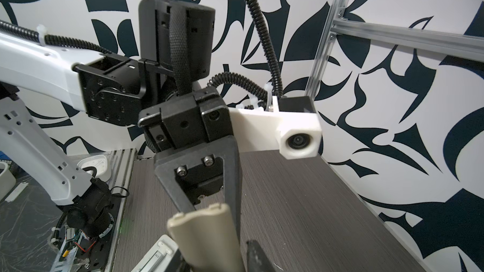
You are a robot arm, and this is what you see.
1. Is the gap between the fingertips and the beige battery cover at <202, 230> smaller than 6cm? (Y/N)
Y
